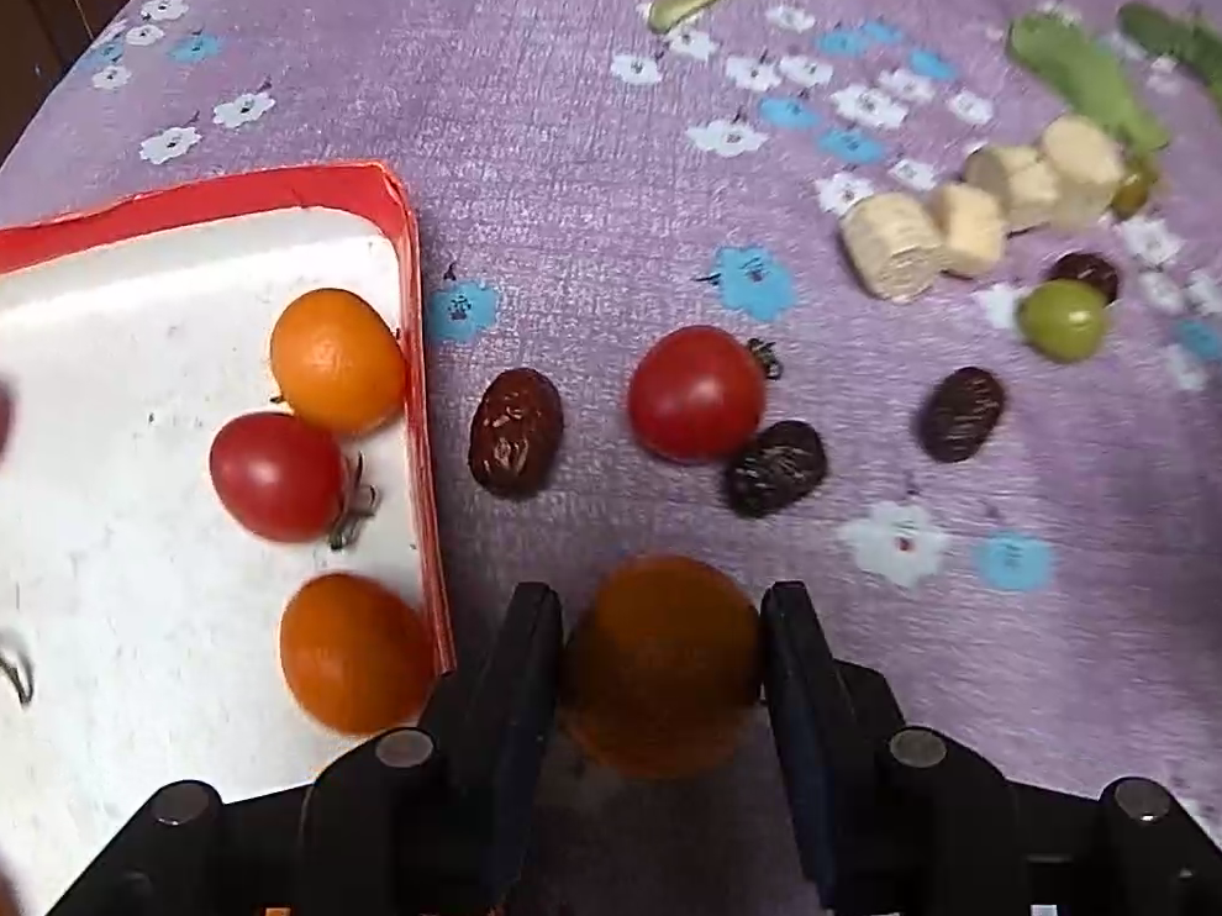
From where this photo was taken, how far away is the green grape? Round it.
20 centimetres
Would the red tomato make it through a 8 centimetres-wide passage? Return a boolean.
True
camera to the red-rimmed white tray distance pls
Round it.
19 centimetres
how far is the green grape at pixel x=1062, y=317 from the red-rimmed white tray at pixel x=114, y=340 in real life
Round it.
28 centimetres
distance from camera to the red tomato? Round it.
17 centimetres
